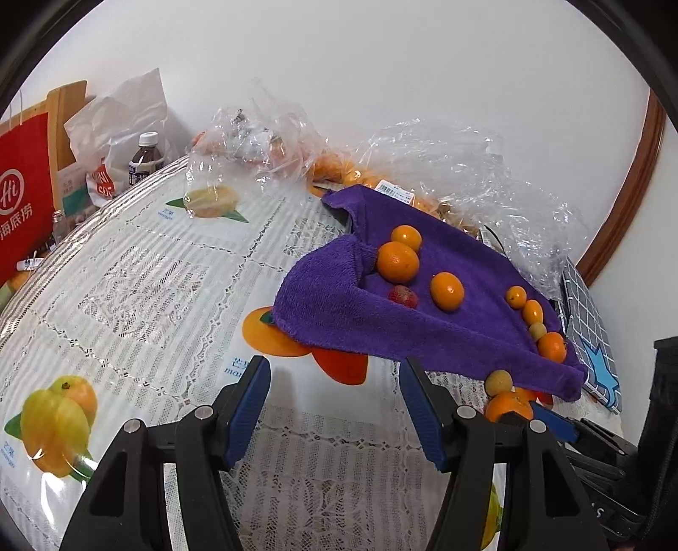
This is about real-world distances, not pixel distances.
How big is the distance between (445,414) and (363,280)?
0.158m

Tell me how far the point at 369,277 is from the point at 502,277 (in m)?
0.250

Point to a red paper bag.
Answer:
(25, 195)

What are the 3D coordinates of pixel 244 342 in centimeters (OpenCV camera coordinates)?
(-5.3, 2.8, 14.6)

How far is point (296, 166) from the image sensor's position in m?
0.302

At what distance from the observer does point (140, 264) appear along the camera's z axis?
0.505ft

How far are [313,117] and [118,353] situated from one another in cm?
46.2

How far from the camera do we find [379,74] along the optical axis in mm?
330

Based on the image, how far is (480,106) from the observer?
0.338m

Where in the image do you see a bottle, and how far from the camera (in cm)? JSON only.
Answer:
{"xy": [146, 159], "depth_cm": 26.7}

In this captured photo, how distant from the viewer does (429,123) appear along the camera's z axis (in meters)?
0.337

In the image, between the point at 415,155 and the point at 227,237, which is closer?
the point at 227,237

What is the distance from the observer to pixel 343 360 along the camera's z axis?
0.533 ft

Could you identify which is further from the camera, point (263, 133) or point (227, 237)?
point (263, 133)

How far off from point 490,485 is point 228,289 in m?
0.177

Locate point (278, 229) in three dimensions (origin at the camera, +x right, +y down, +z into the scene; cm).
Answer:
(-5.4, -6.2, 24.1)

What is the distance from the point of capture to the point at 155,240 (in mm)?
175

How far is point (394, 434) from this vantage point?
13.6cm

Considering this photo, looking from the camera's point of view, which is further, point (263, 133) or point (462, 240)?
point (462, 240)
